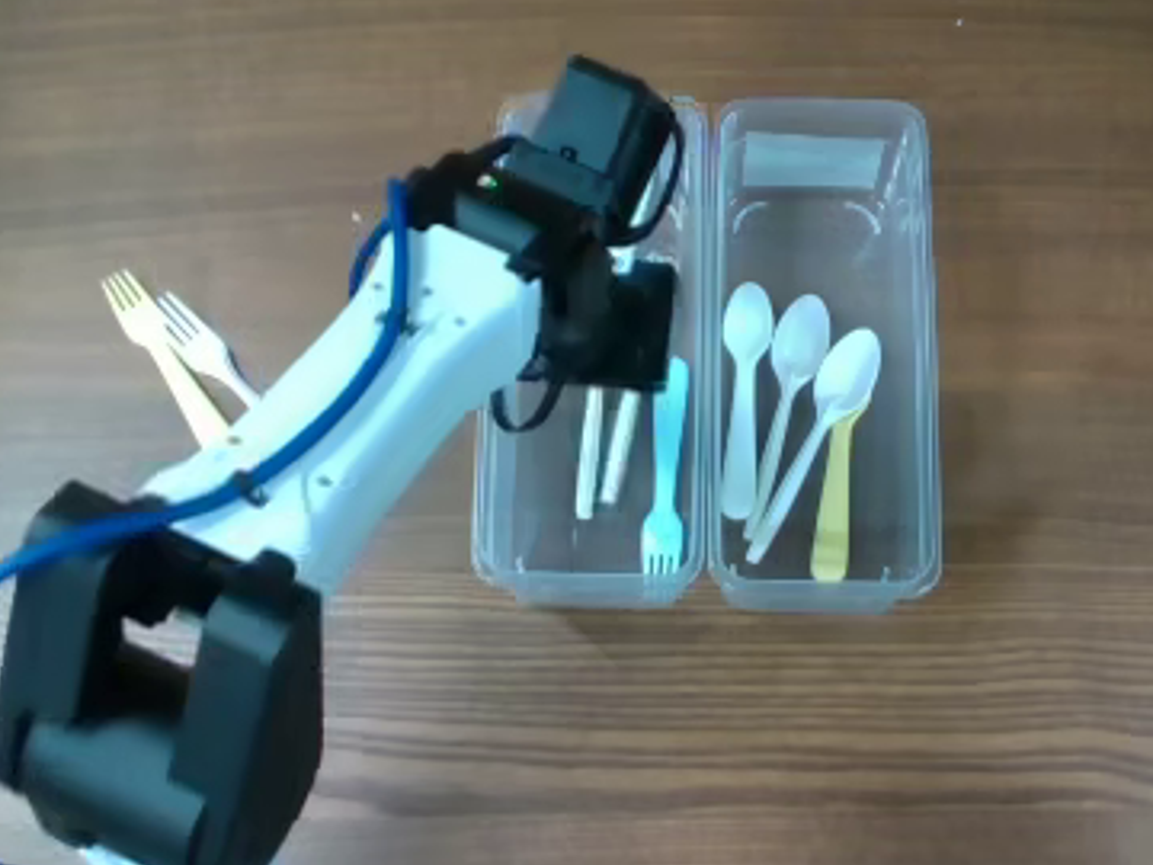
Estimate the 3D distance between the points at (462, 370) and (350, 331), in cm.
4.4
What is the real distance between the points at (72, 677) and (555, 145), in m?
0.313
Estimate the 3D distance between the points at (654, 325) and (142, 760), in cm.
37.2
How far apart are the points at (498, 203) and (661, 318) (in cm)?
18.8
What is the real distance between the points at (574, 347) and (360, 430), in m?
0.229
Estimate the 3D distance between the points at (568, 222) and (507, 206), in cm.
2.5
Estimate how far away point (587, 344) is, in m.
0.722
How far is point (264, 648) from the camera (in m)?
0.435
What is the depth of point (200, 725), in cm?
44.8
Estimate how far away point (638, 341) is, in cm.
75.9
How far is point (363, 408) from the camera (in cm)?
50.6
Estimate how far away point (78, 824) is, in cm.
47.8
